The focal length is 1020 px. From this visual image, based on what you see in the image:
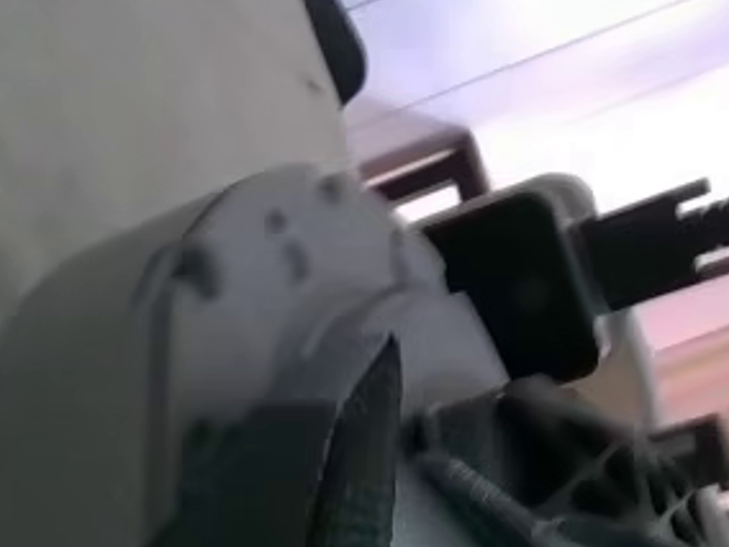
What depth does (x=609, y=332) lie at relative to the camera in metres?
0.21

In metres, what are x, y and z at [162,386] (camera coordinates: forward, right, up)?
(0.092, -0.017, -0.010)

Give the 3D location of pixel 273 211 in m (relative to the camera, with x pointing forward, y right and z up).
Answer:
(0.114, -0.010, 0.007)

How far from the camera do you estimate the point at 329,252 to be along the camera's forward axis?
12.0 cm

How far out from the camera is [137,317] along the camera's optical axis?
98mm

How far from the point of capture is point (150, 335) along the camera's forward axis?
96 mm

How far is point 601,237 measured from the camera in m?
0.22

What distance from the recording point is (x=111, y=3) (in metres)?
0.34

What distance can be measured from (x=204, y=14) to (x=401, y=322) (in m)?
0.34

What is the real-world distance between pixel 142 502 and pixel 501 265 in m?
0.14

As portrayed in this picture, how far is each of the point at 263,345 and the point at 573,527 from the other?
4.2 cm

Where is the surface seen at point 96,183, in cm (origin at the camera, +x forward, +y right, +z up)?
(28.2, -7.0, 2.4)

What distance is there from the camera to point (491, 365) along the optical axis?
0.13 m

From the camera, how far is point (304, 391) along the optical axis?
8.8 cm

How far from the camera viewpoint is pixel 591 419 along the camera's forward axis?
0.12 metres

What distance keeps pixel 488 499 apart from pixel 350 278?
0.102ft
